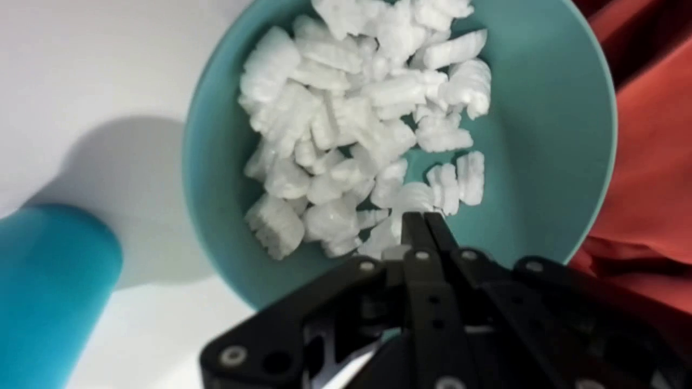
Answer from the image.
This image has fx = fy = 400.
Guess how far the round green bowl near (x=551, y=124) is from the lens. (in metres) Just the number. 0.18
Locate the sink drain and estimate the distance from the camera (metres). can't see any sink drain
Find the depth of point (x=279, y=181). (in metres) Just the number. 0.18
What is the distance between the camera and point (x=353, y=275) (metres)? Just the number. 0.11
